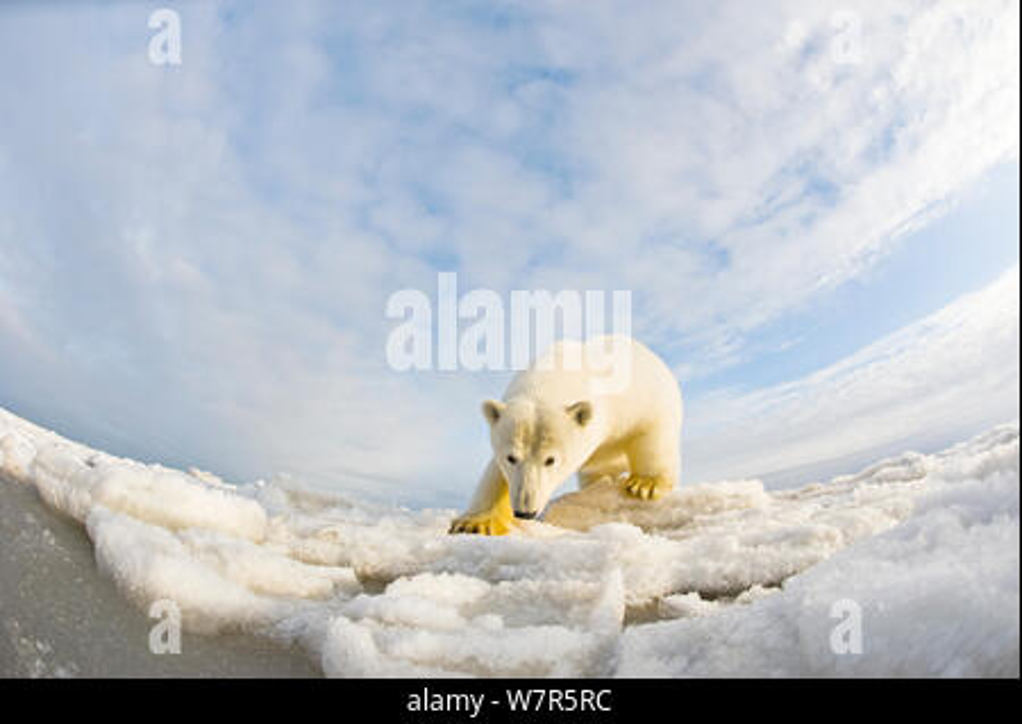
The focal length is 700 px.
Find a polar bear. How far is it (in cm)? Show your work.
Position in the image: (577, 430)
Endpoints: (450, 525), (673, 375)
Size in pixels = √((673 - 450)² + (525 - 375)²) = 269 px
Real size ≈ 140.0 cm
Distance from the camera = focal length × real size / size in pixels = 700 × 140.0 / 269 = 364.3 cm
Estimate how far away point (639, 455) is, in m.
4.10
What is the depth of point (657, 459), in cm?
406.8
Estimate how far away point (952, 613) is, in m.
1.19
